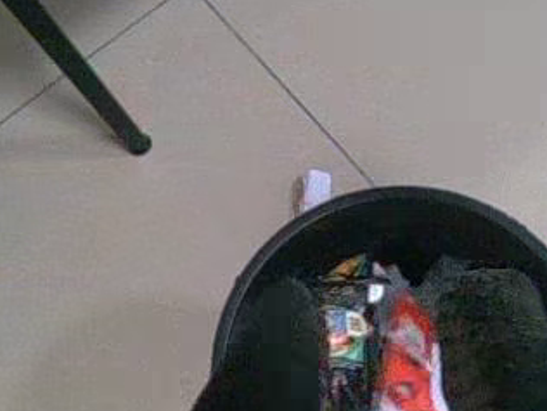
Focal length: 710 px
How far back from the lens is the bin at <405, 205>? 49.0 cm
How far from the camera would you say the small white scrap at <312, 186> is? 73.6 cm
Quick one: how much further out is the spot at pixel <530, 84> than the spot at pixel <469, 323>? 65.3 cm
How far do you reckon the small white scrap at <312, 186> is from the bin at <405, 205>? 25.2 cm
